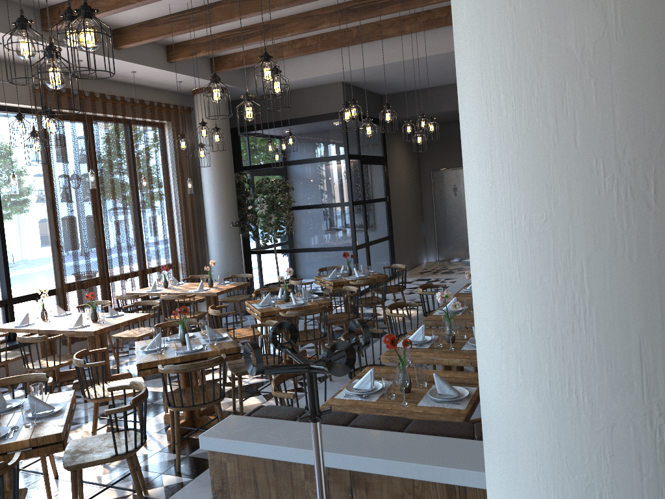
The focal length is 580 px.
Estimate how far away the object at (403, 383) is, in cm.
326.9
